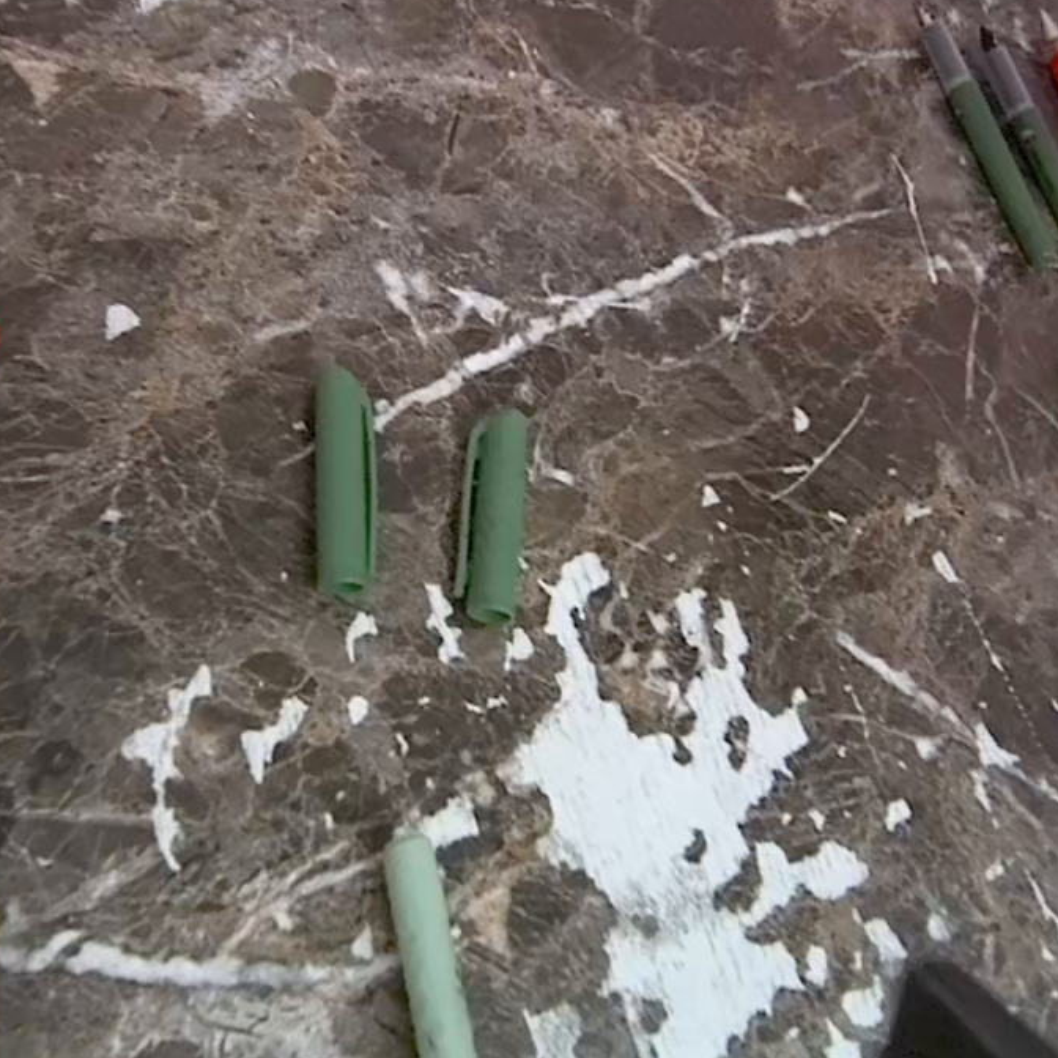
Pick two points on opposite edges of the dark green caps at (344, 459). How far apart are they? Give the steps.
Real size: about 6.1 cm
Edges: (343, 367), (348, 603)
Size in pixels = sqrt((348 - 343)^2 + (603 - 367)^2) = 236 px
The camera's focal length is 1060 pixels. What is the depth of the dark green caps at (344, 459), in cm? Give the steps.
Distance from the camera = focal length * real size / size in pixels = 1060 * 6.1 / 236 = 27.4 cm
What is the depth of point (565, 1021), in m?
0.265
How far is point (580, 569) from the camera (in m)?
0.313
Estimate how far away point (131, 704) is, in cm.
25.5
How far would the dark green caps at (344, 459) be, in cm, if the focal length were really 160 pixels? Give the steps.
Distance from the camera = focal length * real size / size in pixels = 160 * 6.1 / 236 = 4.1 cm
